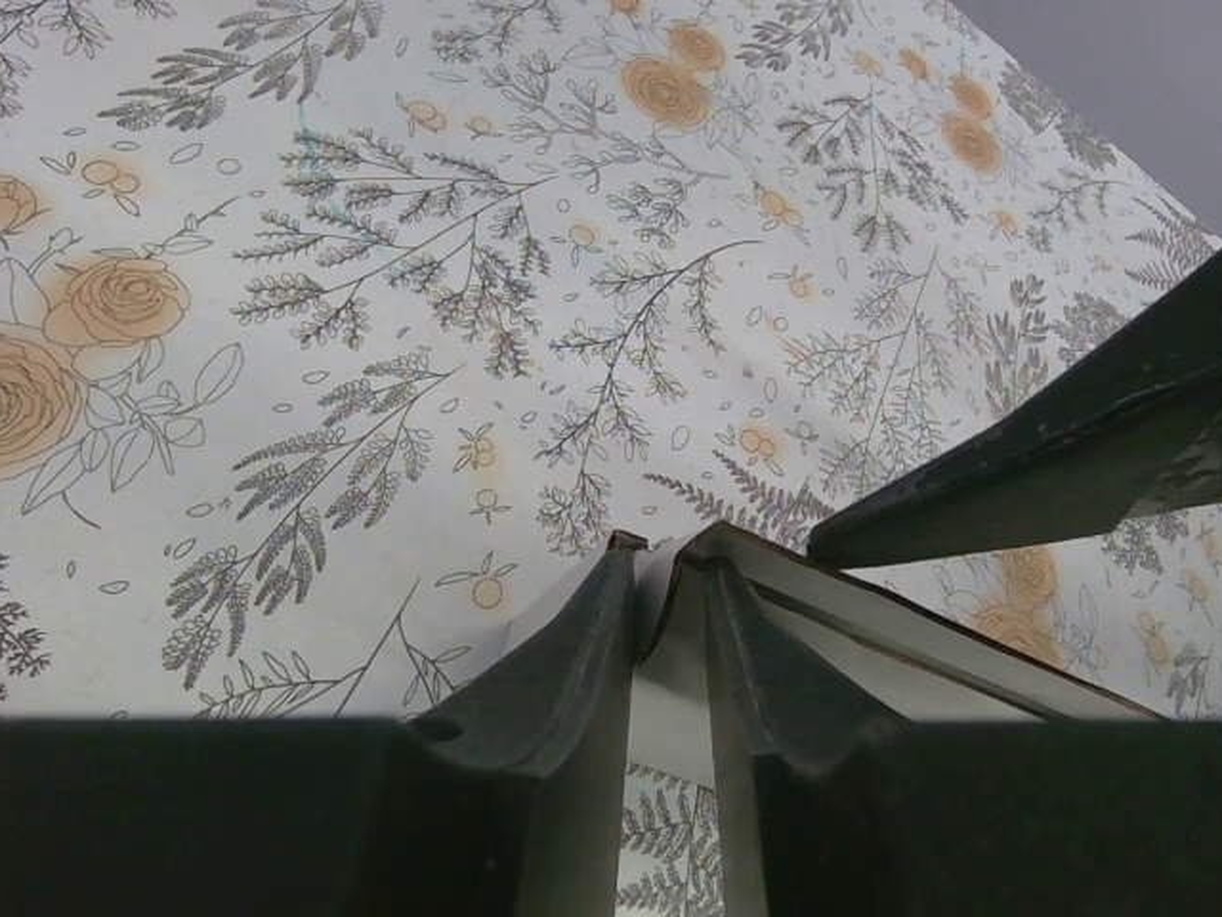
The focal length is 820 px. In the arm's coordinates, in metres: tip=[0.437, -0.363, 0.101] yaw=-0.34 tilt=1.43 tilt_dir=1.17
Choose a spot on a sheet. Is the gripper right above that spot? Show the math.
Sheet: pixel (392, 291)
Spot straight below the gripper: (673, 569)
Offset right in the picture ≈ -0.061 m
Offset up in the picture ≈ 0.114 m
Picture right, in the arm's axes = (cos(yaw), sin(yaw)) = (cos(-0.34), sin(-0.34)) = (0.943, -0.333)
Picture up, in the arm's axes = (-sin(yaw), cos(yaw)) = (0.333, 0.943)
Move = offset right × picture right + offset up × picture up = -0.061 × (0.943, -0.333) + 0.114 × (0.333, 0.943) = (-0.020, 0.128) m
Goal = tip + move = (0.437, -0.363) + (-0.020, 0.128) = (0.417, -0.235) m
Length of the move = √((-0.020)² + 0.128²) = 0.130 m
Lined up (within 0.02 m)? 0.130 ≥ 0.02, so no
